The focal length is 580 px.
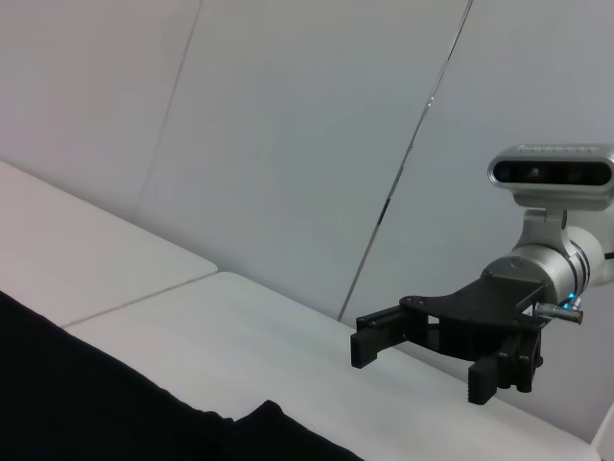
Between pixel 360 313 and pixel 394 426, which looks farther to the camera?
pixel 360 313

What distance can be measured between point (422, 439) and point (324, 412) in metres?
0.12

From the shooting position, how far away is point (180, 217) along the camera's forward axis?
38.58 inches

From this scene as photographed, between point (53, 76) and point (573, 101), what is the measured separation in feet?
2.68

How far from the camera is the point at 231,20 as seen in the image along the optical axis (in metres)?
0.92

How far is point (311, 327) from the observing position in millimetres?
837

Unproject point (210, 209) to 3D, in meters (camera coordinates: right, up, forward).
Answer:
(-0.149, 0.040, 0.963)

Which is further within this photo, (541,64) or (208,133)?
(208,133)

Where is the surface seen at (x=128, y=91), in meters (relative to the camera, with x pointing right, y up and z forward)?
(-0.287, 0.237, 0.977)

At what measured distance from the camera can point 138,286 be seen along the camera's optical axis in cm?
74.4

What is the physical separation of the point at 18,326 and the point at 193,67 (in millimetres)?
540

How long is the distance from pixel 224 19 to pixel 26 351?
61.1 cm

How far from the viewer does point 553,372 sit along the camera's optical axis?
83.2cm

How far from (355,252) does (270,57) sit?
329 millimetres

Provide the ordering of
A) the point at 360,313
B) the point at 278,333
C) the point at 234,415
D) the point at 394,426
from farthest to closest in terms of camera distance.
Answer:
the point at 360,313, the point at 278,333, the point at 394,426, the point at 234,415

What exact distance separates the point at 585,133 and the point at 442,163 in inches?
7.38

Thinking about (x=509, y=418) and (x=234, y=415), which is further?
(x=509, y=418)

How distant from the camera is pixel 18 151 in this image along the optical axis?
1.03m

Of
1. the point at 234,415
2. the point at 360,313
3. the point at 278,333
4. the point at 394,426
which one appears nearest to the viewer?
the point at 234,415

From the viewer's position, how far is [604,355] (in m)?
0.81

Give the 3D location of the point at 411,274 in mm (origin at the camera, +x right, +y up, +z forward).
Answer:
(166, -60, 880)

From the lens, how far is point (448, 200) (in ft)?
2.79

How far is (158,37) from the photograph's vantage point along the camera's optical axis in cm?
95.2
